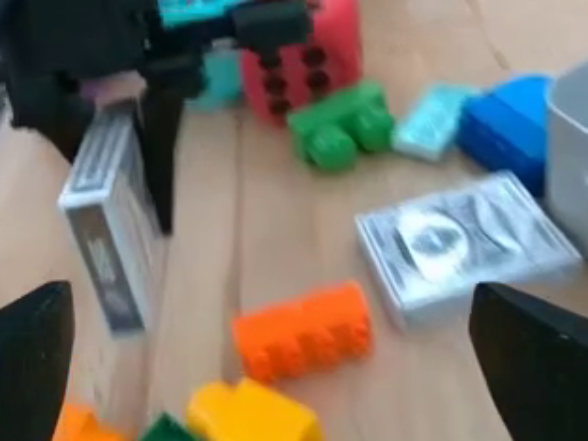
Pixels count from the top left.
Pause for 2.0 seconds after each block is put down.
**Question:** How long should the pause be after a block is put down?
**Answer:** 2.0 seconds

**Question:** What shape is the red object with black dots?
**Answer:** It looks like a cube.

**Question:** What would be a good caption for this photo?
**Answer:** Colourful toy pieces and small boxes lie scattered on a wooden surface as a black gripper works among them.

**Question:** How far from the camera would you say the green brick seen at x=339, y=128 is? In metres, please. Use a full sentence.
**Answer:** Along the camera's viewing axis, the green brick seen at x=339, y=128 is 0.397 meters out.

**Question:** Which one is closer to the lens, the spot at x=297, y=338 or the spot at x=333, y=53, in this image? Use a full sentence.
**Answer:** Of the two, the spot at x=297, y=338 and the spot at x=333, y=53, the one nearest the camera is the spot at x=297, y=338.

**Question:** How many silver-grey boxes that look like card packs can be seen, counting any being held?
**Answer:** There are two silver-grey boxes.

